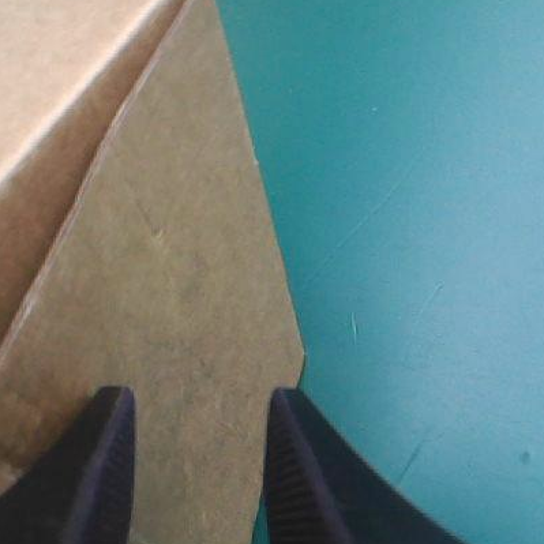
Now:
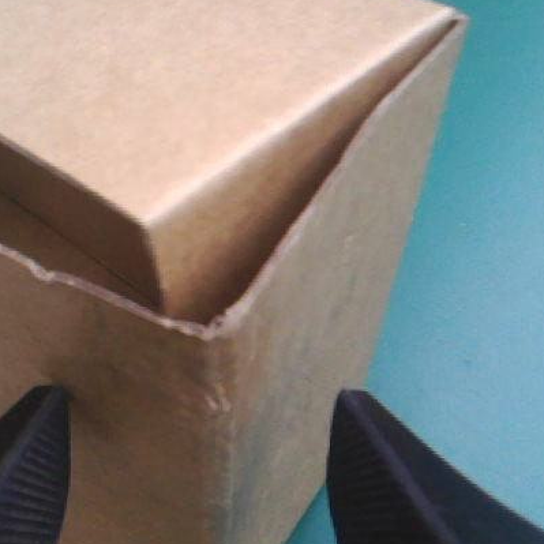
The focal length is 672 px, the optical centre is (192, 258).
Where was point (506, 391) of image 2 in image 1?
[445, 274]
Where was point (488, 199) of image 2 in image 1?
[395, 81]
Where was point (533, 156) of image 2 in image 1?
[432, 20]
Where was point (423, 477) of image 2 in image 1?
on the gripper
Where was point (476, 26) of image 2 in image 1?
out of view
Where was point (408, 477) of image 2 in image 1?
on the gripper
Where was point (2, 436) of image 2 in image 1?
on the gripper
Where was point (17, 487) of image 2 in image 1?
on the gripper
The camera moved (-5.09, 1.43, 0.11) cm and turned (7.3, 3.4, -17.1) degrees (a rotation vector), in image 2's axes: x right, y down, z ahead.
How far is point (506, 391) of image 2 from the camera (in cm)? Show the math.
Match in image 1: (445, 274)
Lens distortion: small
Corrected for the turn = (445, 274) rotated by (-7.3, -3.4, 17.1) degrees = (377, 426)
Shift in x = 377 - 506 = -129 px
Pixels from centre = 377 - 192 = 185 px
Depth = (focal length * move right - pixels from centre * move ahead) / shift = (672 * (-5.09) - 185 * 0.11) / (-129) = (-3420.48 - 20.35) / (-129) = -3440.83 / (-129) = 26.7 cm
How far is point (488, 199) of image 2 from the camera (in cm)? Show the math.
Match in image 1: (395, 81)
Lens distortion: small
Corrected for the turn = (395, 81) rotated by (-7.3, -3.4, 17.1) degrees = (378, 230)
Shift in x = 378 - 488 = -110 px
Pixels from centre = 378 - 192 = 186 px
Depth = (focal length * move right - pixels from centre * move ahead) / shift = (672 * (-5.09) - 186 * 0.11) / (-110) = (-3420.48 - 20.46) / (-110) = -3440.94 / (-110) = 31.3 cm
